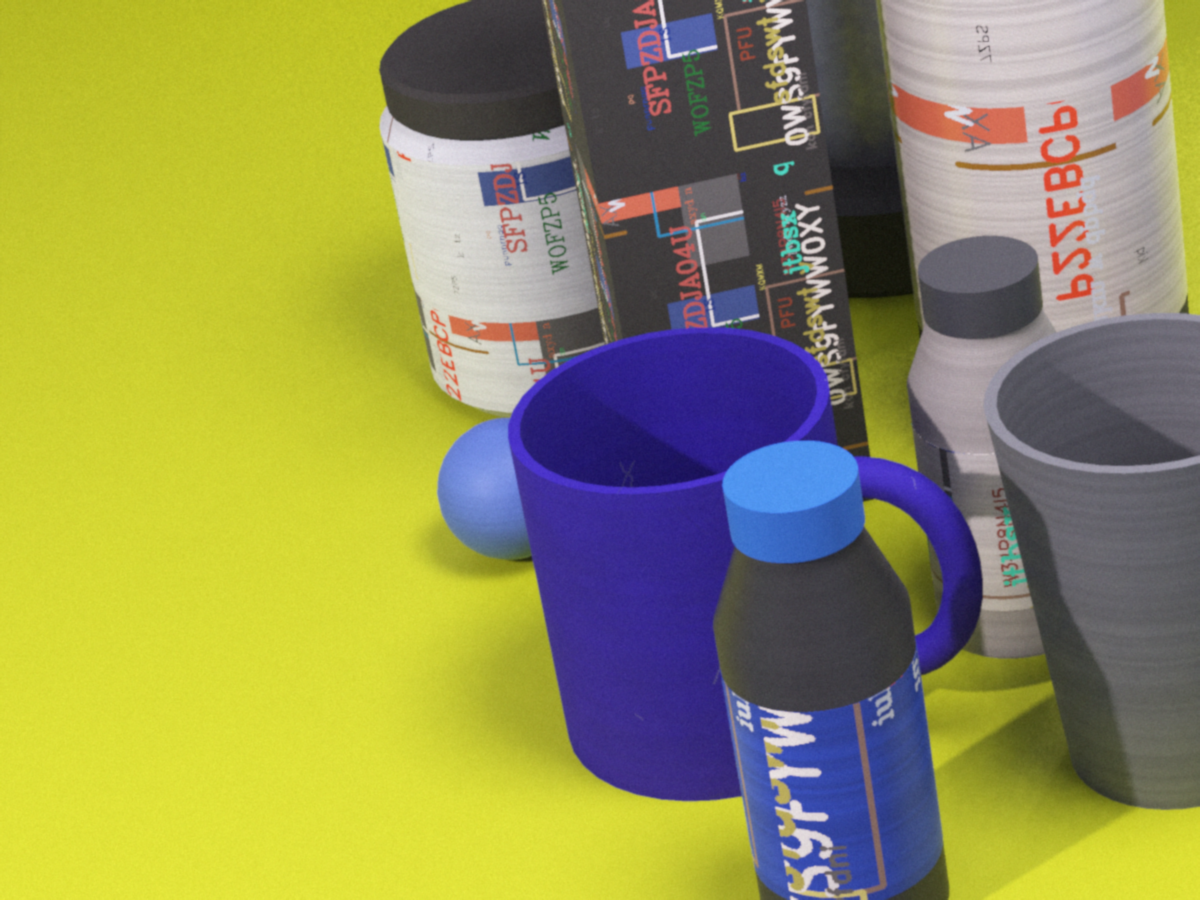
the spot at pixel (981,219) depth estimate:
909 mm.
depth reading for the bottle at (824,688):
748 mm.
nearer to lens (the spot at pixel (528,331) / the spot at pixel (1166,468)):
The spot at pixel (1166,468).
the mug at (675,540) depth (from camera):
809 mm.
the spot at pixel (805,317) camera range:
925 mm.
